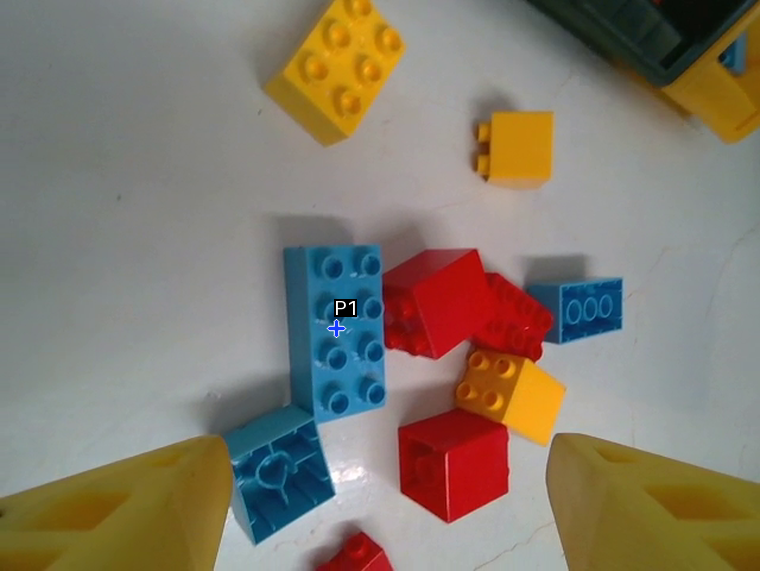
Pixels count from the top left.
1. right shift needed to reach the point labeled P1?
No.
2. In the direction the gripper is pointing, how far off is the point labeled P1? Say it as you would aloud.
Eight centimetres.
